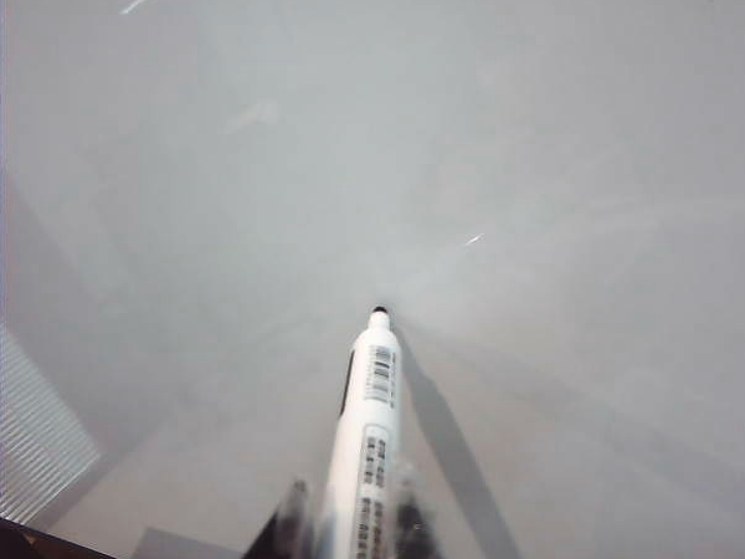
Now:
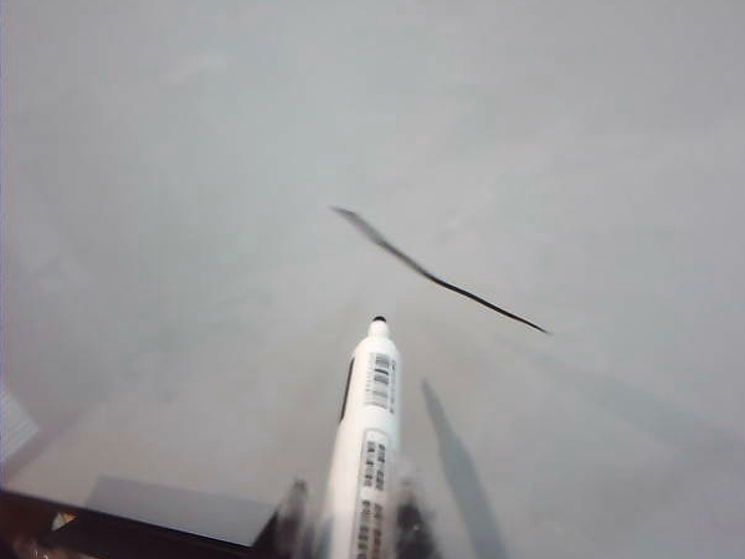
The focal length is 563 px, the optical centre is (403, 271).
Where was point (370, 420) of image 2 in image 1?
moved
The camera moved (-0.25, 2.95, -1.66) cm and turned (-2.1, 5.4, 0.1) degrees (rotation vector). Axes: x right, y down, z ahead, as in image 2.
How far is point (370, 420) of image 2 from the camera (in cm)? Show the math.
In image 1: it moved, so can't triangulate
Depth ≈ 12.3 cm
